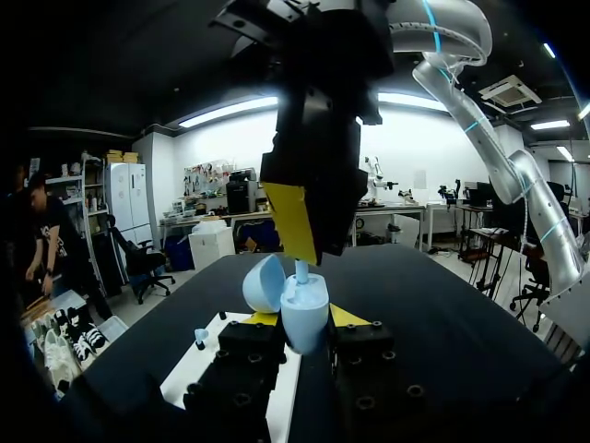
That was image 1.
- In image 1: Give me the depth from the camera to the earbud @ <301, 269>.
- 0.3 feet
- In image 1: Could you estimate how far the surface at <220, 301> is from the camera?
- 1.2 feet
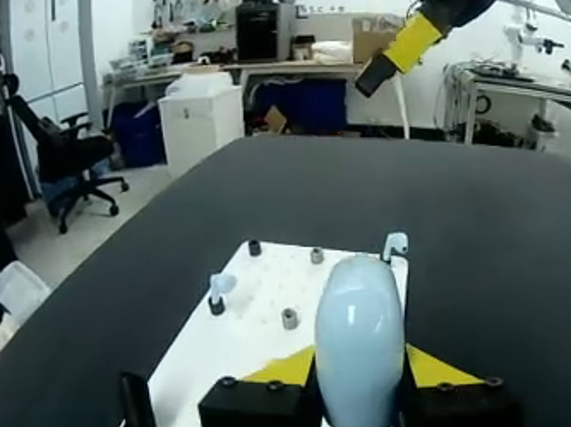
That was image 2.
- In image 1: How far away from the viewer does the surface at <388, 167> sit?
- 9.2 feet
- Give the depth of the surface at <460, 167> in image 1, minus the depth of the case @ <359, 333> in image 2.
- 8.4 feet
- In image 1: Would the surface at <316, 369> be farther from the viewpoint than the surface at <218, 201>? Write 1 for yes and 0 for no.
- 0
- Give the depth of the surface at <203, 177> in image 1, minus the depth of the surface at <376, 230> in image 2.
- 8.9 feet
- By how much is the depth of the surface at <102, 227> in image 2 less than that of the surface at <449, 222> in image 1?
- 2.7 feet
